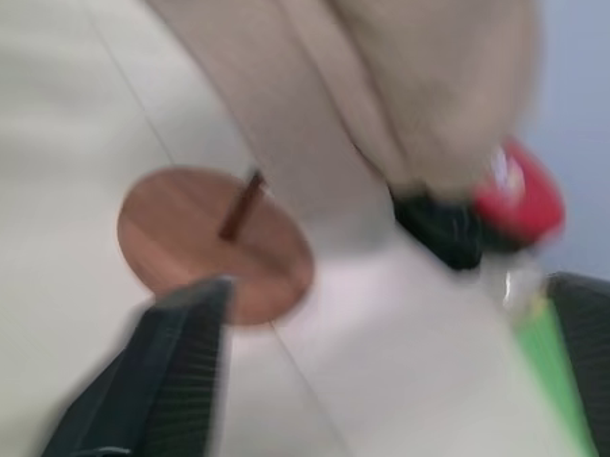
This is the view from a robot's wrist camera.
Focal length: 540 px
the point at (x=510, y=303) depth value (cm): 54
the point at (x=455, y=235) depth value (cm): 53
the point at (x=167, y=164) depth value (cm): 43
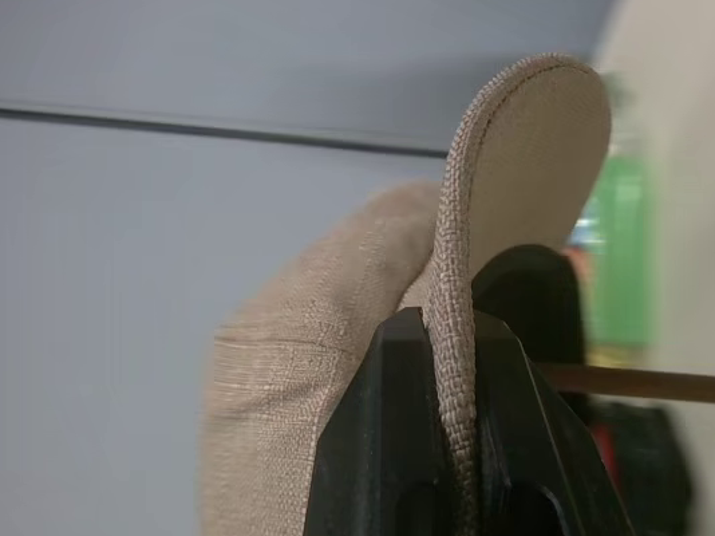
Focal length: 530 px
the point at (x=497, y=442) depth value (cm): 6
the point at (x=473, y=422) depth value (cm): 6
the point at (x=320, y=318) depth value (cm): 12
